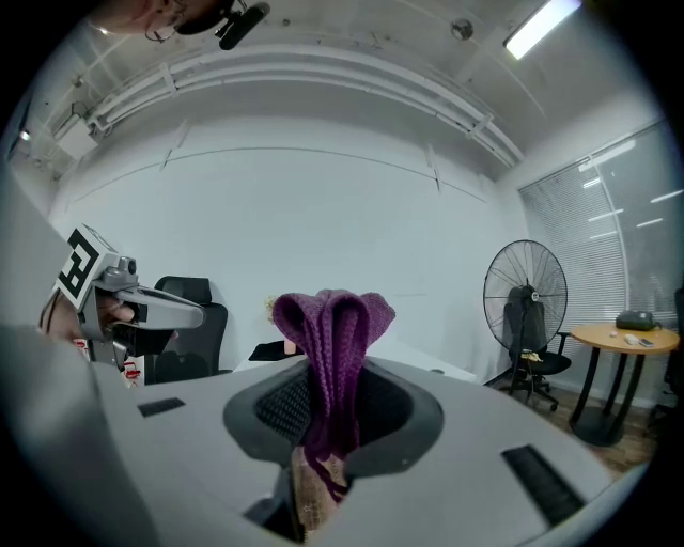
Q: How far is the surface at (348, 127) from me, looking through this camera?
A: 118.9 centimetres
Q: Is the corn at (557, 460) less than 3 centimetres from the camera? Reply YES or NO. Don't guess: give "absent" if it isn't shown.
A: absent
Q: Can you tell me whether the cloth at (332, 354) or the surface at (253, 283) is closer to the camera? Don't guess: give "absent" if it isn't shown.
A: The cloth at (332, 354)
